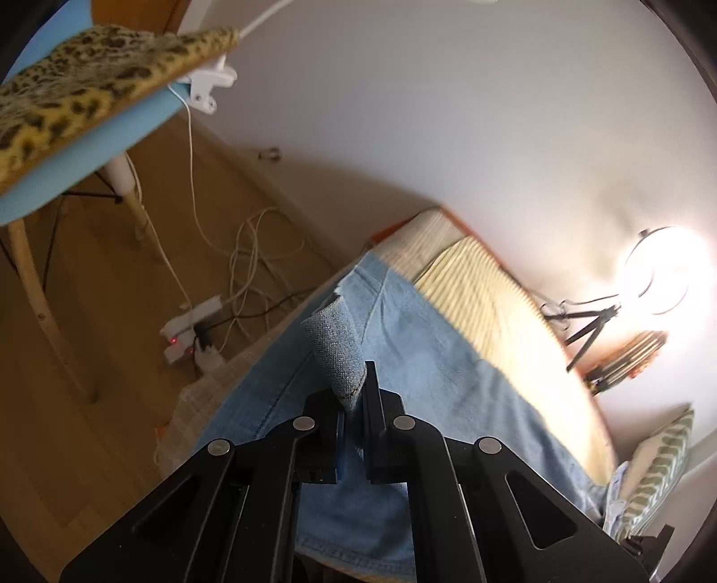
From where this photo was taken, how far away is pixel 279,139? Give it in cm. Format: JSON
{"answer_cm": 69}
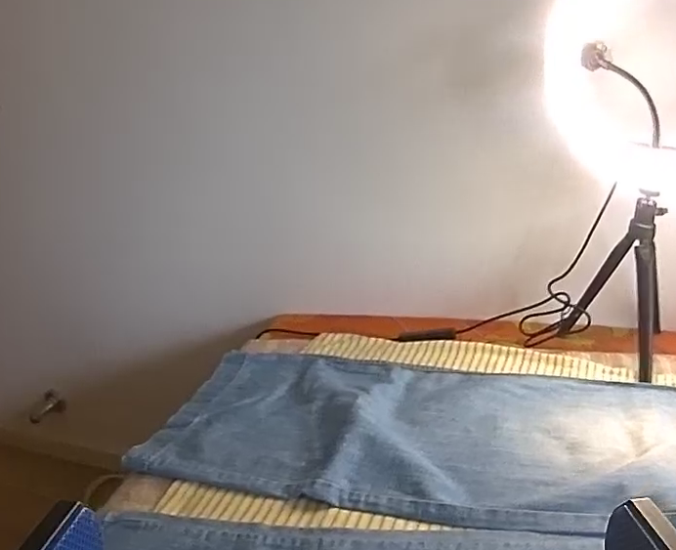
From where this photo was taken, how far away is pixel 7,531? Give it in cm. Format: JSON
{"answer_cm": 89}
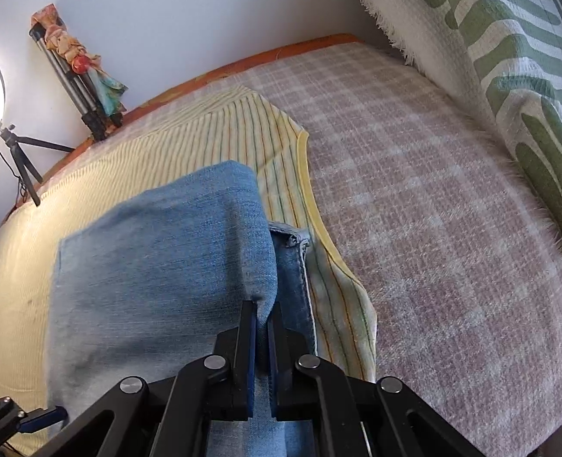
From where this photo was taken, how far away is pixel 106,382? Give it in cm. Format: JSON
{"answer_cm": 13}
